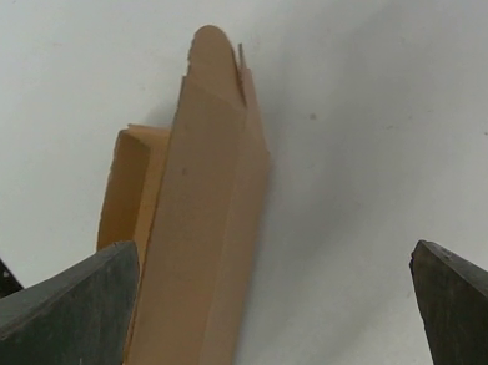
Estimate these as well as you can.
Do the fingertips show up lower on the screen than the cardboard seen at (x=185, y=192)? Yes.
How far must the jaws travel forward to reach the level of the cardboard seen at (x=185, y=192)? Along the gripper's pointing direction, the cardboard seen at (x=185, y=192) lies ahead of the fingertips by 0.043 m.
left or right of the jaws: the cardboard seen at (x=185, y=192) Relative to the gripper, the cardboard seen at (x=185, y=192) is on the left.
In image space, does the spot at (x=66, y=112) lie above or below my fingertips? In the image, the spot at (x=66, y=112) is above the fingertips.
